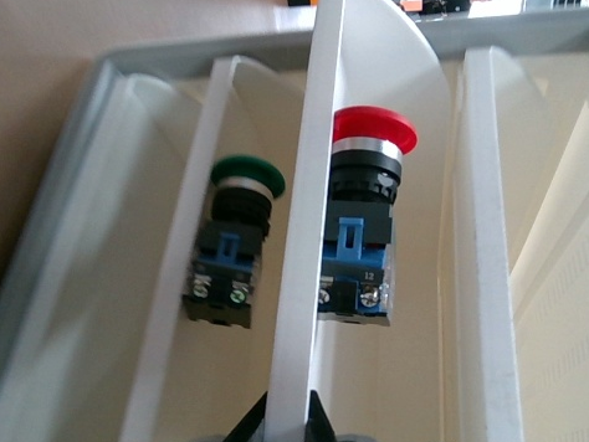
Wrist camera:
Depth of the surface at (27,70) minus depth of the surface at (329,275), in centimetres? Number only. -> 7.7
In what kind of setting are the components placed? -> They are placed inside a pale container divided into compartments by upright partitions.
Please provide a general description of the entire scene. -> Two push-button switches, one with a green cap and one with a red cap, rest in separate compartments of a pale, divided container. Each has a dark body with a blue part and metal screws. The dark tips of a gripper are visible at the bottom edge of the view.
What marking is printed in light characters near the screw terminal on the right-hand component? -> The number 12 appears to be printed near the screw terminal.
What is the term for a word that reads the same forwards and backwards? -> A palindrome
Is the green-capped button at (245,179) nearer than 10 centimetres to the camera or not? -> No.
Depth reading at the surface at (476,399), in centimetres? Number only. -> 16.7
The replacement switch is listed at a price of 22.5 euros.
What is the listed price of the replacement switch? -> 22.5 euros
